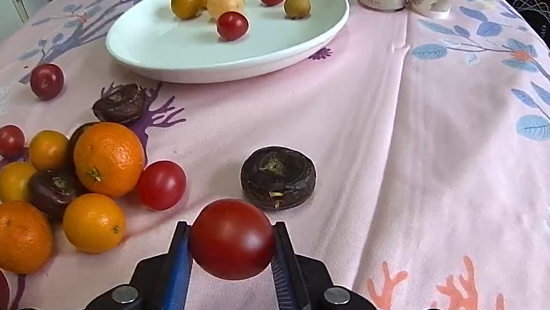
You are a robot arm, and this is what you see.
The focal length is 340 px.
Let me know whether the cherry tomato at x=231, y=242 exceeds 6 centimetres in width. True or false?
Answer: False
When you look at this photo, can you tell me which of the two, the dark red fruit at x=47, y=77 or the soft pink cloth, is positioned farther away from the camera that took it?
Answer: dark red fruit
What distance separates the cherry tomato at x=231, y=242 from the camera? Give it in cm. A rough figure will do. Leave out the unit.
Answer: 11
